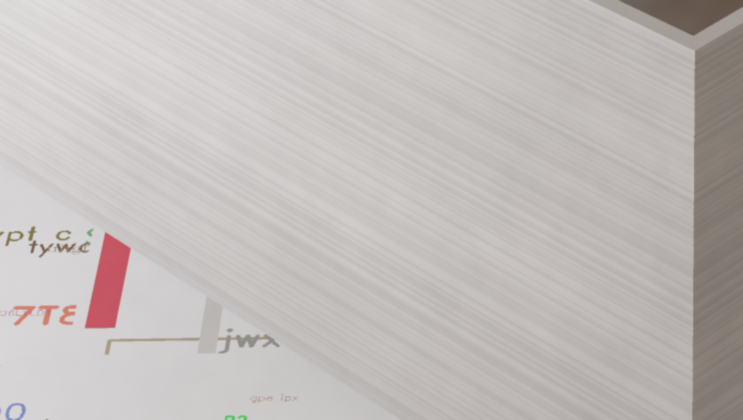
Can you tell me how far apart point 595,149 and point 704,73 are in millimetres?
60

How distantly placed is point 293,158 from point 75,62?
13.0cm

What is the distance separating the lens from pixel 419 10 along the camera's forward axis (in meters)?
0.959

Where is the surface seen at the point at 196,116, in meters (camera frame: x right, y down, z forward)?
(-0.065, -0.035, 1.094)

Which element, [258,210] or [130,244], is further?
[130,244]

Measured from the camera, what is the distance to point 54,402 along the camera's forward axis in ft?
3.609

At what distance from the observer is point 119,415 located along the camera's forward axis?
109.2 centimetres

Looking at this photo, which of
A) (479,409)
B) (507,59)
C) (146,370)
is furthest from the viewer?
(146,370)

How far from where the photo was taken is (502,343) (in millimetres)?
1008

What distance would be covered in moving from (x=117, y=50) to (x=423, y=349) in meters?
0.173

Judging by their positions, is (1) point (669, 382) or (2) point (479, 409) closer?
(1) point (669, 382)

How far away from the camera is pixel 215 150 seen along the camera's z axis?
1.095m

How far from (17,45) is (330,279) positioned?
0.608ft

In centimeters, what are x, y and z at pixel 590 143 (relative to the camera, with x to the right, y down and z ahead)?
(6.8, -2.1, 92.2)

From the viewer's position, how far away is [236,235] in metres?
1.111

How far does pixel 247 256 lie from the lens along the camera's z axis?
111.1cm

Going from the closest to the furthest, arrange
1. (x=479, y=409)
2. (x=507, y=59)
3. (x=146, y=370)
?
(x=507, y=59), (x=479, y=409), (x=146, y=370)

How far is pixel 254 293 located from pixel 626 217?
0.233 metres

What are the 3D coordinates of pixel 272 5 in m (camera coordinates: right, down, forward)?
(-0.034, -0.071, 1.023)

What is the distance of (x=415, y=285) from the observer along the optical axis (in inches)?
40.67

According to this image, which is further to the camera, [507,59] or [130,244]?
[130,244]

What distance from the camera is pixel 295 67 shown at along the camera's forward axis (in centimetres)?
102.9
